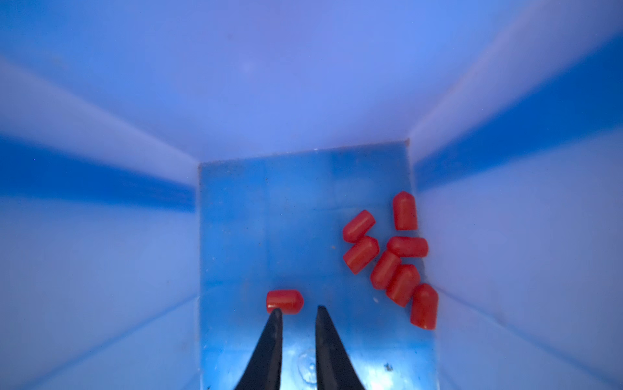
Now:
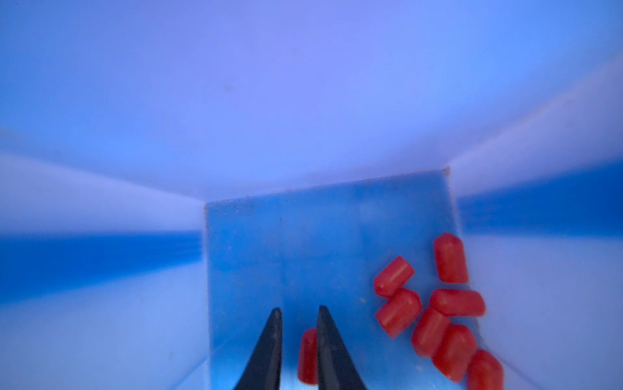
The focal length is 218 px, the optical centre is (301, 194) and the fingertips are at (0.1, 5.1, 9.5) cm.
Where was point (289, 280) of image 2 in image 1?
[271, 231]
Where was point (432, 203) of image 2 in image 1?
[394, 168]
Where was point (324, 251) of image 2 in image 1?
[302, 207]
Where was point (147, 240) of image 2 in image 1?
[150, 182]
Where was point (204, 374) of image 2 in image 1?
[194, 309]
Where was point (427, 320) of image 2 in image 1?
[383, 261]
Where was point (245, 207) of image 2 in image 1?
[235, 167]
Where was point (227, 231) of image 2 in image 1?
[219, 188]
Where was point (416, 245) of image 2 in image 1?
[379, 201]
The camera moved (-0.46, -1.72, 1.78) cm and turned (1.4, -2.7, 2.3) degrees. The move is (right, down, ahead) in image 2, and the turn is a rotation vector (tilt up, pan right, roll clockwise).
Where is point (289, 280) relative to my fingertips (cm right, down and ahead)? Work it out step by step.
In image 1: (271, 231)
Lens distortion: small, but non-square pixels can throw off triangulation
Depth by eye ≈ 11.2 cm
Right of the camera ≈ -0.6 cm
Down from the camera ≈ 4.1 cm
From the fingertips = (right, down, depth) - fingertips = (-0.6, 4.1, 11.2) - (0.1, 5.1, 9.5) = (-0.7, -1.0, 1.7) cm
Between the fingers? no
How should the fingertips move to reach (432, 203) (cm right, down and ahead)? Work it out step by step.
In image 1: (394, 168)
Lens distortion: small
Corrected for the turn = (394, 168) rotated by (-1.4, 2.7, -2.3) degrees = (405, 169)
Disparity in y = 169 - 203 = -34 px
Pixels from centre = 169 - 194 = -25 px
Depth = (focal length * move down - pixels from centre * move ahead) / disparity = (218 * (-1.72) - (-25) * 1.78) / (-34) = (-374.96 - (-44.5)) / (-34) = -330.46 / (-34) = 9.7 cm
Right of the camera = (x - centre x) * depth / focal length = (432 - 301) * 9.7 / 218 = 5.8 cm
Down from the camera = (y - centre y) * depth / focal length = (203 - 194) * 9.7 / 218 = 0.4 cm
From the fingertips = (right, down, depth) - fingertips = (5.8, 0.4, 9.7) - (0.1, 5.1, 9.5) = (5.7, -4.7, 0.2) cm
Between the fingers? no
